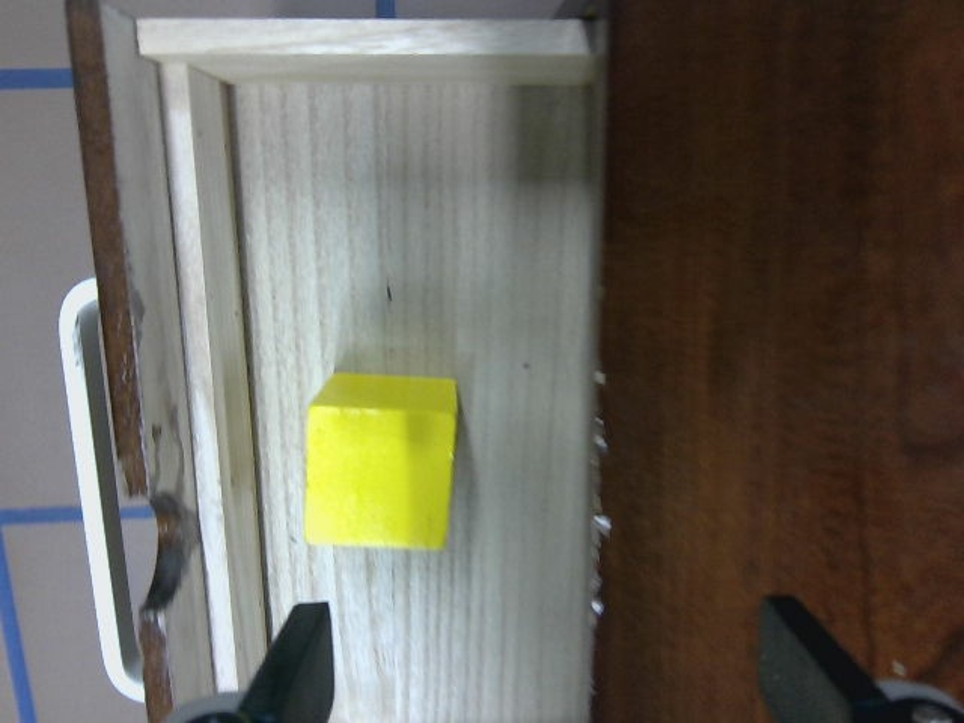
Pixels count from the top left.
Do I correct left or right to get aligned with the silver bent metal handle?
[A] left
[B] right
A
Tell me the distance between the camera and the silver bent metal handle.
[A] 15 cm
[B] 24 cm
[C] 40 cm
B
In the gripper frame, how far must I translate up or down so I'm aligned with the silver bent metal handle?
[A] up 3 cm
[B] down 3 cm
A
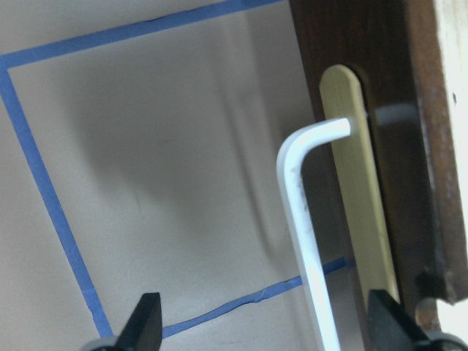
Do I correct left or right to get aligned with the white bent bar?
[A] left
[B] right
B
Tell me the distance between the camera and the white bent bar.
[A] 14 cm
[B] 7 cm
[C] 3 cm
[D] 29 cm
A
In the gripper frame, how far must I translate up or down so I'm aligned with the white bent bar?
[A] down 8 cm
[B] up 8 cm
B
